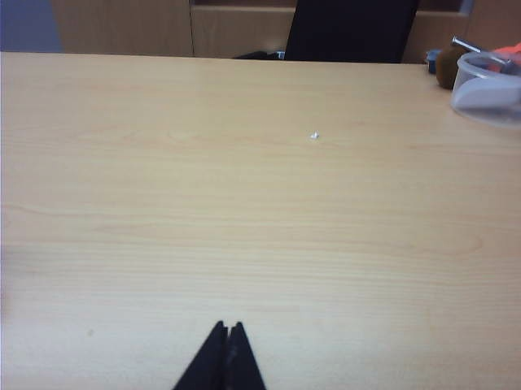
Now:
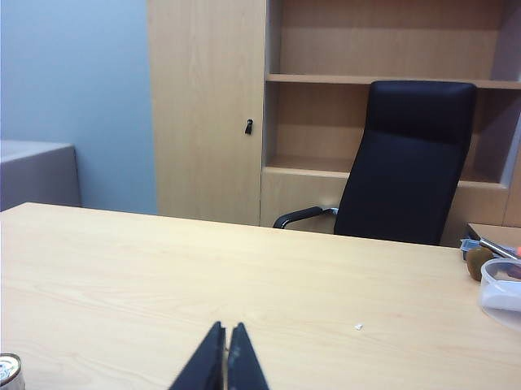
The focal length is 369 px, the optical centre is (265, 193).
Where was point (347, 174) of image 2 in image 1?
[293, 8]
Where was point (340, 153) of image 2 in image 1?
out of view
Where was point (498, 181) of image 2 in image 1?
[458, 10]
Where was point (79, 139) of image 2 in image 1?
out of view
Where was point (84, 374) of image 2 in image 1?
out of view
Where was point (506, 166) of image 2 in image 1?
out of view
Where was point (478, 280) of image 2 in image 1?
[448, 87]
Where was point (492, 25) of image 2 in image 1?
out of view
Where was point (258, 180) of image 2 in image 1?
[188, 19]
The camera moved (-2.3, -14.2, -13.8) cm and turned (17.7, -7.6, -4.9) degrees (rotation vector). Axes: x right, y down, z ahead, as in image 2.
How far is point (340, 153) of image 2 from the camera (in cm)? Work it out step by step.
Same point in image 1: out of view, so can't triangulate
Depth by eye ≈ 205.6 cm
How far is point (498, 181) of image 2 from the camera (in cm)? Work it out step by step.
Same point in image 1: (458, 10)
Lens distortion: small
Corrected for the turn = (458, 10) rotated by (-17.7, 7.6, 4.9) degrees = (514, 146)
Shift in y = 146 − 181 = -35 px
Pixels from centre = 146 − 193 = -47 px
Depth = (focal length × move down − pixels from centre × move ahead) ÷ shift = (369 × (-14.2) − (-47) × (-13.8)) ÷ (-35) = (-5239.8 − 648.6) ÷ (-35) = -5888.4 ÷ (-35) = 168.2 cm
